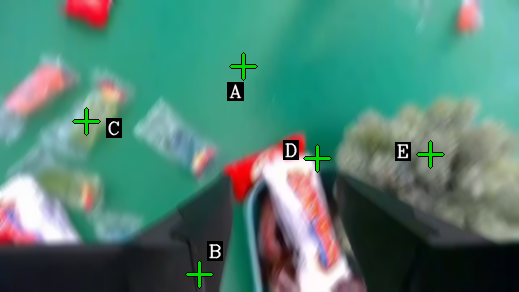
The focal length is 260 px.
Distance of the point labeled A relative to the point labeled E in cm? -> Close to 18.6cm.
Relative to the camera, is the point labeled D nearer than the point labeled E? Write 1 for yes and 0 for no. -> 0
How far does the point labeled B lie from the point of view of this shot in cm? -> 6.3cm.
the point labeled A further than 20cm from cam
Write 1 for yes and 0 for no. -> 1
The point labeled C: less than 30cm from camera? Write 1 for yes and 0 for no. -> 1
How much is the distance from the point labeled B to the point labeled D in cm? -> approx 23.0cm
